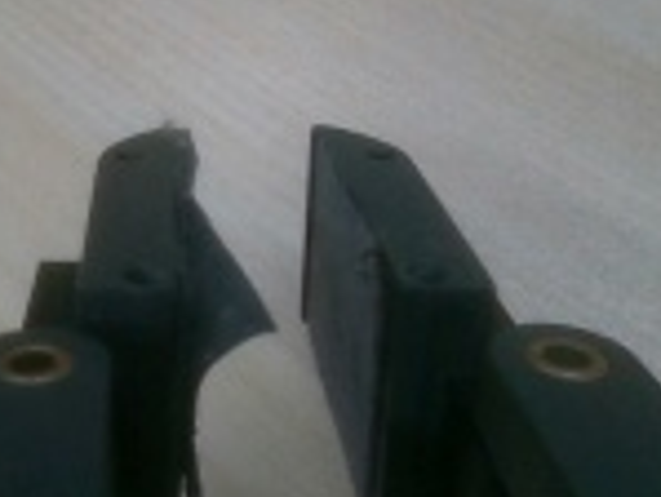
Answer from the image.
Say how far the point at <654, 130> is from the point at <570, 246>. I need it in cm. Number only. 1.9
The point at <11, 290> is how far from the point at <428, 59>, in cm? Number only. 6.8
Quick one: depth of the point at <348, 2>, in cm? Number only. 14.3
Is the point at <428, 59> more distant from the camera than 6 cm? yep
